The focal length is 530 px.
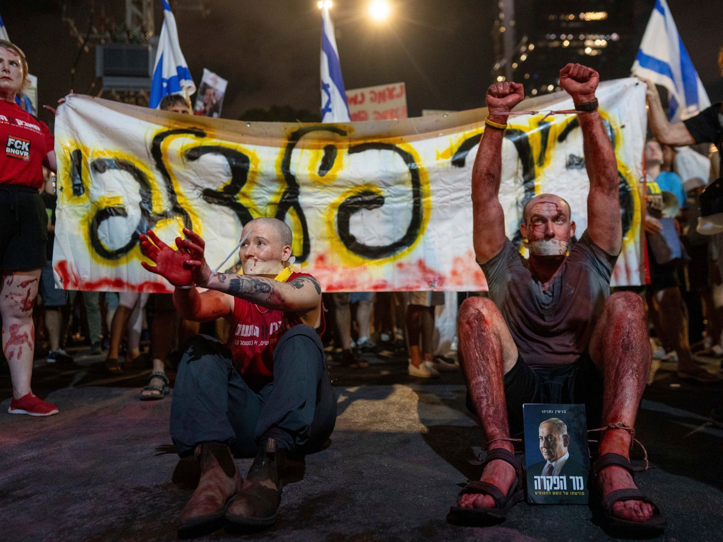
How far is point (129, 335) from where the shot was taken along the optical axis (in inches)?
203

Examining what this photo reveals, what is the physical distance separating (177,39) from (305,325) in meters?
4.80

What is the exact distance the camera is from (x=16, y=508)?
1.71m

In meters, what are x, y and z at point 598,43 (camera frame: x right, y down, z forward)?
(34.84, -33.47, 77.51)

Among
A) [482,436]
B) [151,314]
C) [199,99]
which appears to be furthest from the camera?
[199,99]

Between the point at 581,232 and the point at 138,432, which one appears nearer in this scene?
the point at 138,432

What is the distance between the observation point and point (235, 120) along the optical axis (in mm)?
4083

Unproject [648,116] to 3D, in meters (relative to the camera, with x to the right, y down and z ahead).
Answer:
(2.04, -1.10, 3.73)

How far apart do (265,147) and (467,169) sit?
1518mm

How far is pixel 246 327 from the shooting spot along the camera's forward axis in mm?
2155

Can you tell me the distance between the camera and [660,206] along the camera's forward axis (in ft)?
14.3

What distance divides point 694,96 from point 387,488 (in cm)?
511

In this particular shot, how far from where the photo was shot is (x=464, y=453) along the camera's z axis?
7.57 ft

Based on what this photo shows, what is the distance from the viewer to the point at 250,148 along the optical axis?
396 cm

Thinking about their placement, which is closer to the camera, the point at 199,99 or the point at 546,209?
the point at 546,209

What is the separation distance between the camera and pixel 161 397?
11.7 ft

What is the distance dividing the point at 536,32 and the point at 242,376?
89941 mm

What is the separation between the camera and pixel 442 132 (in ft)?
13.0

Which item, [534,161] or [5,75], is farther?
[534,161]

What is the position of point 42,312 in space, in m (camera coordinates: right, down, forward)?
(-4.23, 0.55, 7.01)

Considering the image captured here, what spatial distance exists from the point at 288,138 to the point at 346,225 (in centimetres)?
82

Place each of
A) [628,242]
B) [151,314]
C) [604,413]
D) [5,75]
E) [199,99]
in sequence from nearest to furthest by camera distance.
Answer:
[604,413]
[5,75]
[628,242]
[151,314]
[199,99]

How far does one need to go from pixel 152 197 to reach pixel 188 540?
291 cm
